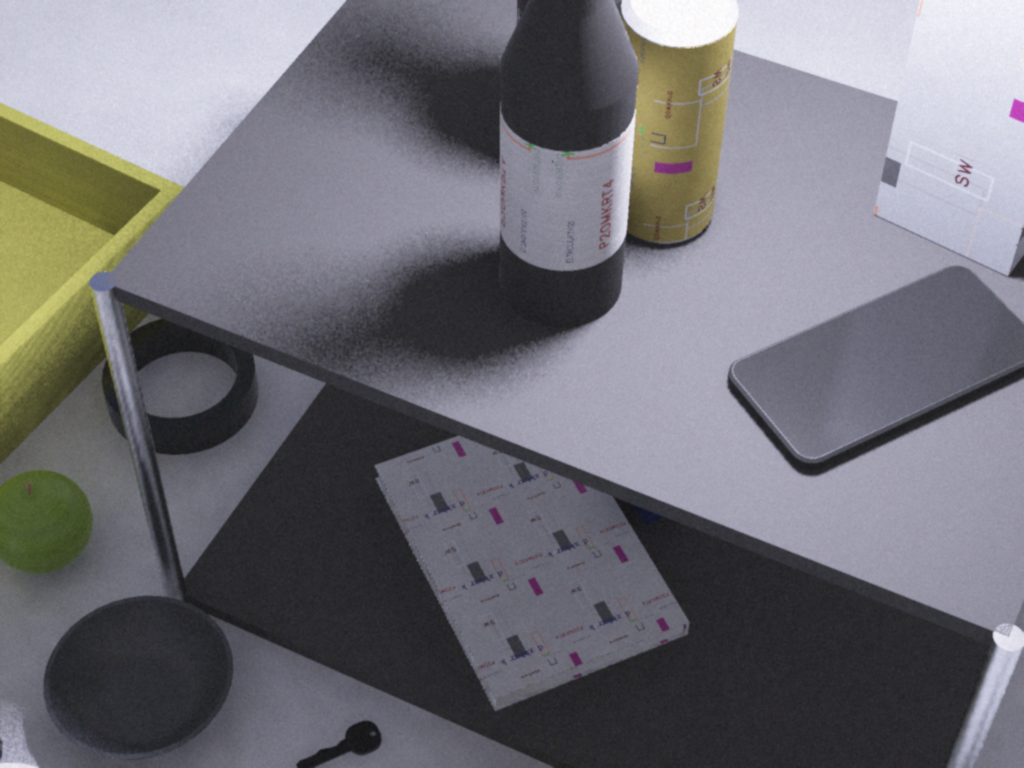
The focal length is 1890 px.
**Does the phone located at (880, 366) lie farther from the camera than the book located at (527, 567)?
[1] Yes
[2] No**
2

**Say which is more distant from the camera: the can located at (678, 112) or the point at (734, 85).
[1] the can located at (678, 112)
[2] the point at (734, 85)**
2

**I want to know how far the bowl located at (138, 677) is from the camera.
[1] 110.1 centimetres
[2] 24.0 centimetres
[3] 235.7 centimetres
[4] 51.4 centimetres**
1

